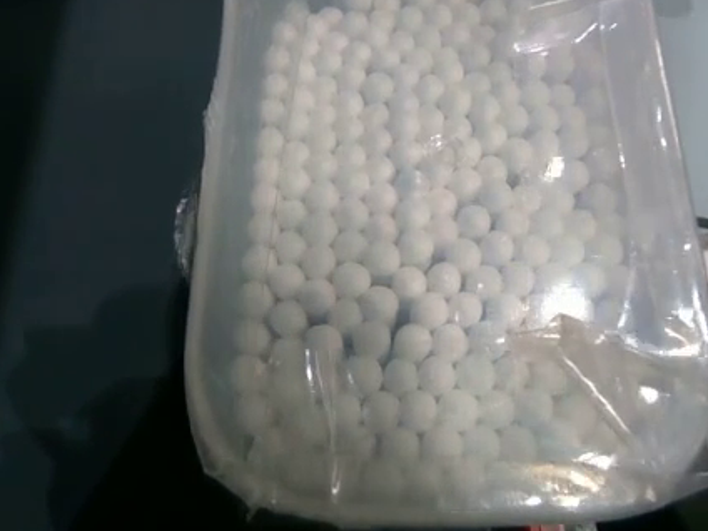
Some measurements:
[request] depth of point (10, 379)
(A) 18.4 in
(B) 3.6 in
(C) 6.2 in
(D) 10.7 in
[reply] C
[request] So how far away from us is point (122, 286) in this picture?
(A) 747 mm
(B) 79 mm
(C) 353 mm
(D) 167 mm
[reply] D
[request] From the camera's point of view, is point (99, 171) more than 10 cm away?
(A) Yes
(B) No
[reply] A
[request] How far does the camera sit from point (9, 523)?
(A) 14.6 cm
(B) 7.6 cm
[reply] A
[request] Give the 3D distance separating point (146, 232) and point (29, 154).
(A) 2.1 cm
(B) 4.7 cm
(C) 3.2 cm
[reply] B
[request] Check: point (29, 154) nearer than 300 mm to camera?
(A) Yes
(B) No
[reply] A
